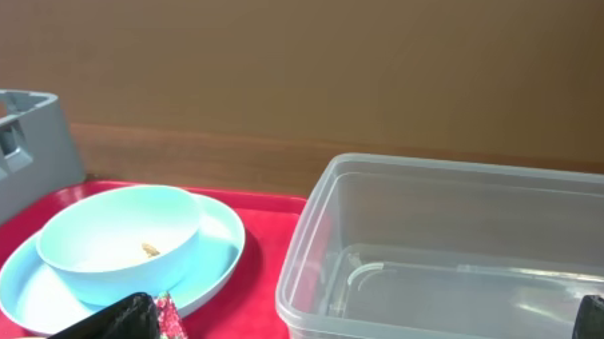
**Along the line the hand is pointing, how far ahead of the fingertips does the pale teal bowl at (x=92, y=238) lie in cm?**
24.5

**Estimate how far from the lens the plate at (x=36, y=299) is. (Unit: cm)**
32.8

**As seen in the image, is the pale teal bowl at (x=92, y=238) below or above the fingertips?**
above

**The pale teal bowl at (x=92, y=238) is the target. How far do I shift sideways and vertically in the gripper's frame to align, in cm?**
left by 24.6 / down by 15.5

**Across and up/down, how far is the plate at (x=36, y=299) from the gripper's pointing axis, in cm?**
left by 25.3 / down by 16.5

